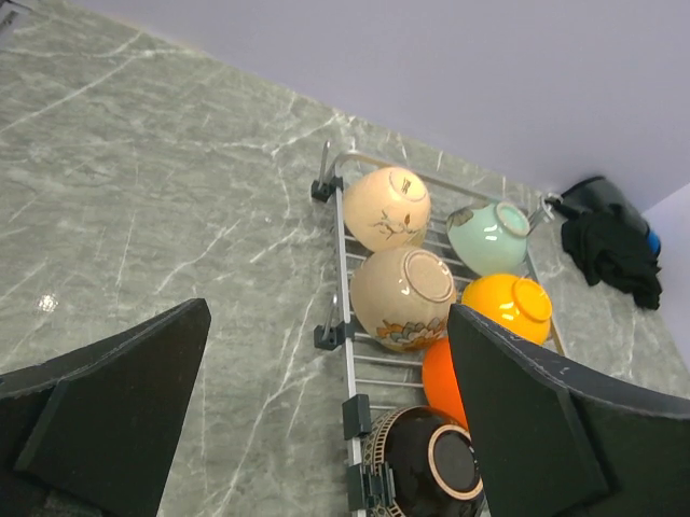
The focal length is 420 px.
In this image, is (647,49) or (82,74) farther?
(647,49)

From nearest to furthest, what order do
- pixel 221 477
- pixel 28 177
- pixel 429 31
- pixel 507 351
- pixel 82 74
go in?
1. pixel 507 351
2. pixel 221 477
3. pixel 28 177
4. pixel 82 74
5. pixel 429 31

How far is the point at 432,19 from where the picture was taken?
592 mm

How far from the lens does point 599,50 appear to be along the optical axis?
630mm

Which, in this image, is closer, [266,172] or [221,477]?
[221,477]

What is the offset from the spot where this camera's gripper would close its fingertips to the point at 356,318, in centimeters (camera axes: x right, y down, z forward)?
(1.9, 4.2, 29.6)

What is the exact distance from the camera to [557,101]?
0.699 m

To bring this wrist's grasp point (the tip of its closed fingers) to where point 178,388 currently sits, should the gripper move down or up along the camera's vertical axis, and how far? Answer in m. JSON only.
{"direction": "down", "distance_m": 0.021}

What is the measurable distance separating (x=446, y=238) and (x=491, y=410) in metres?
0.543

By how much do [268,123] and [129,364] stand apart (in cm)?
54.7

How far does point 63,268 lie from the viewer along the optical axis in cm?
36.9

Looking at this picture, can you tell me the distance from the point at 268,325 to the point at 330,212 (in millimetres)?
190

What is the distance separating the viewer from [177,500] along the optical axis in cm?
31.6

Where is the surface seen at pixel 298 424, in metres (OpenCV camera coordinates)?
(-0.042, 0.150, 0.386)

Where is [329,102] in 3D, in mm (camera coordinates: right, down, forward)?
(-23, -260, 691)

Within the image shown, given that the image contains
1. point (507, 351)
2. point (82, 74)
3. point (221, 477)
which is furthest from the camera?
point (82, 74)

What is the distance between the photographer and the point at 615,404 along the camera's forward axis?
63 mm

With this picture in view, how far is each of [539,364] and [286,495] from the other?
327 mm

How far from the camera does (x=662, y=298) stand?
32.93 inches

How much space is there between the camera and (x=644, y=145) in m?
0.773

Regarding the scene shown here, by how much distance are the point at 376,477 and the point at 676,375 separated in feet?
2.226

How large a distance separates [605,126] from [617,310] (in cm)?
32.7

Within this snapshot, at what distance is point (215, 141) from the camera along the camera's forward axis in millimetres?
531

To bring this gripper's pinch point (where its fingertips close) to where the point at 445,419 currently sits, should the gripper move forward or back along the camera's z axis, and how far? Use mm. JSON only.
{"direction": "forward", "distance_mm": 194}

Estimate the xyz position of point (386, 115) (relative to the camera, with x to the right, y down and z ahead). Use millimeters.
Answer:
(73, -247, 715)

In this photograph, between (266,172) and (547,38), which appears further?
(547,38)

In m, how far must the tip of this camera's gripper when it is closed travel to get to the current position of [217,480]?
0.261
